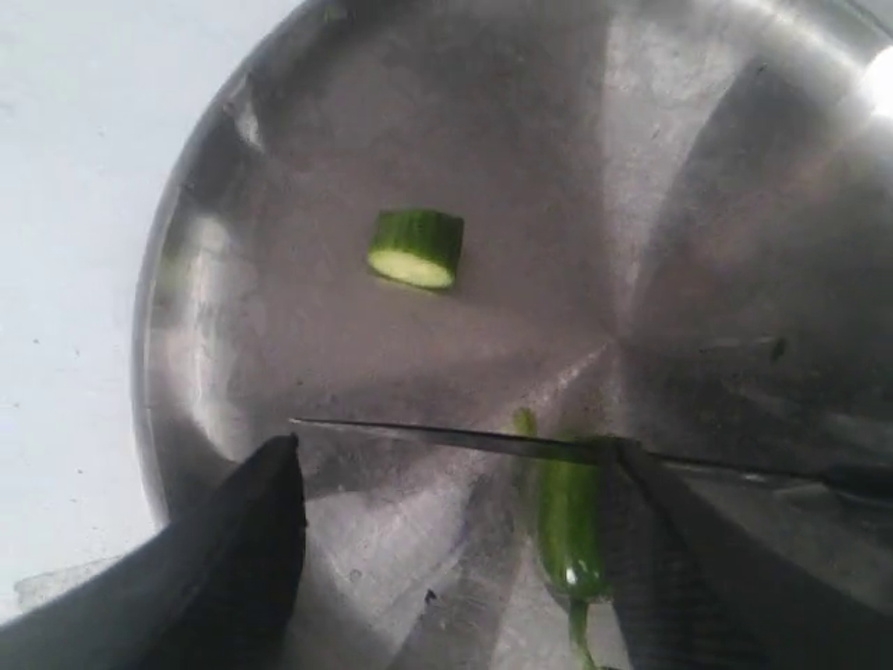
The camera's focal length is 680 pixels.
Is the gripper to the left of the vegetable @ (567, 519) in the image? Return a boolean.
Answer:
true
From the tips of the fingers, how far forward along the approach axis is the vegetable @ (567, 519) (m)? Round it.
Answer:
About 0.03 meters, forward only.
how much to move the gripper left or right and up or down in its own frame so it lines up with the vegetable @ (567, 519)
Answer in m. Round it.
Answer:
Move 0.03 meters to the right and 0.03 meters down.
